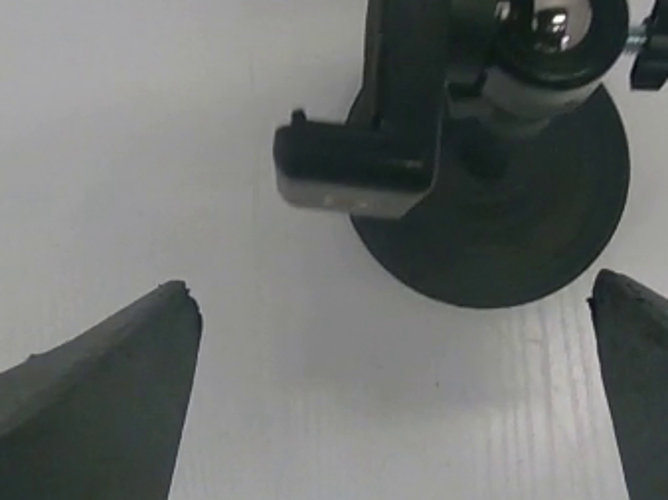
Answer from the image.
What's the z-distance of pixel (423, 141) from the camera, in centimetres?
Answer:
about 11.8 centimetres
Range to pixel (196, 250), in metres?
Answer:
about 0.314 metres
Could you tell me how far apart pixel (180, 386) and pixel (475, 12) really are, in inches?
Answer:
about 3.3 inches
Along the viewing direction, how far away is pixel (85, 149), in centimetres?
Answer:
about 32.2 centimetres
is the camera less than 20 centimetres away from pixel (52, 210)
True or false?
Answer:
false
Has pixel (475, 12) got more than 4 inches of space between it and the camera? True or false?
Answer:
true
